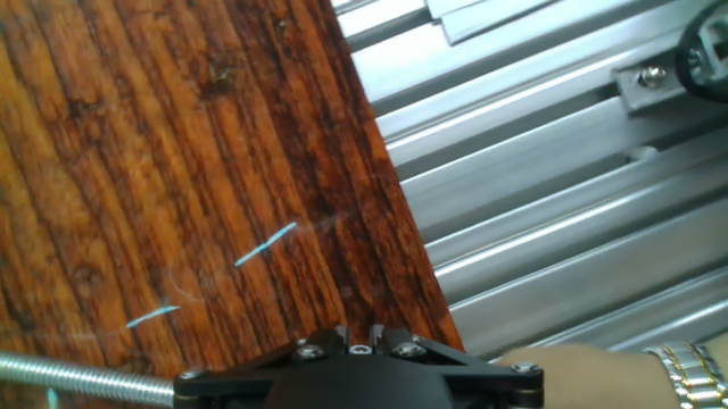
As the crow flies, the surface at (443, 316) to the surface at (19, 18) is 294 mm.
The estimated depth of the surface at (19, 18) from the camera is 291 mm.
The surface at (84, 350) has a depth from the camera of 294 mm.
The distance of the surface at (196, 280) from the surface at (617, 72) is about 269 mm.
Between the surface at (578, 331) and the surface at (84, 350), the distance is 283 mm.
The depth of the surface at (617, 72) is 296 mm.
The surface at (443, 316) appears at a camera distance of 297 mm.
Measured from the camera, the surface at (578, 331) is 299 mm away.
